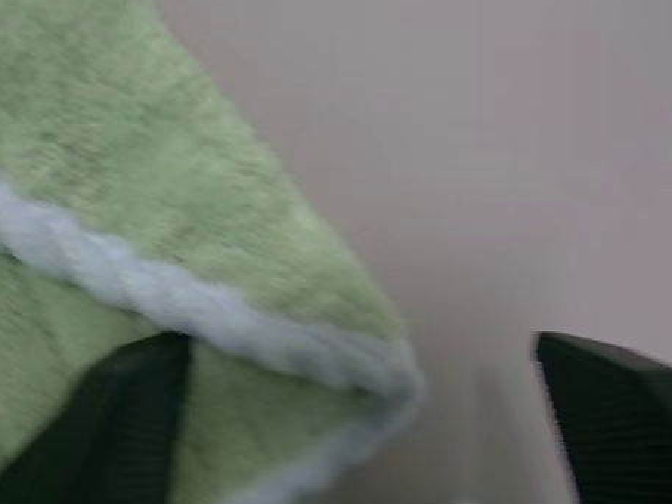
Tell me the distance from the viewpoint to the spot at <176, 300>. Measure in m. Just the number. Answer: 0.090
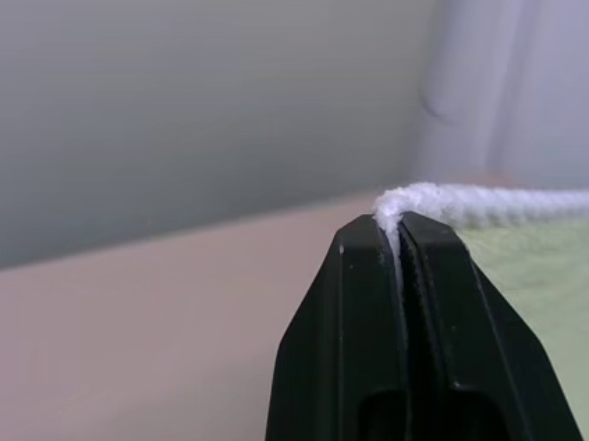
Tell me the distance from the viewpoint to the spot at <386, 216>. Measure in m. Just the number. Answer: 0.094
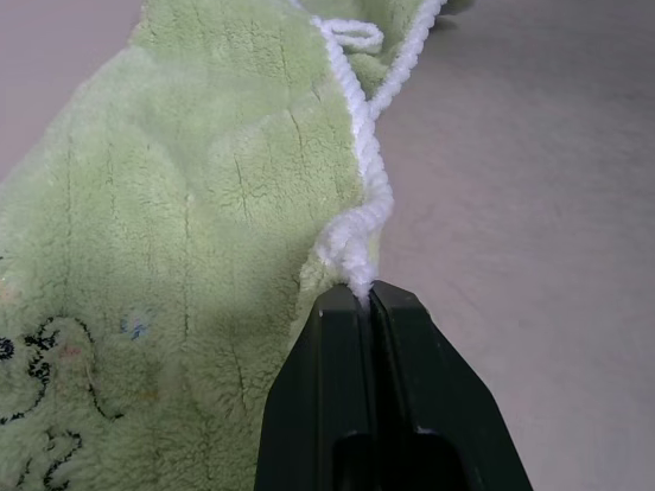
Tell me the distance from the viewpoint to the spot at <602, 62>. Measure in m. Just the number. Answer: 0.246
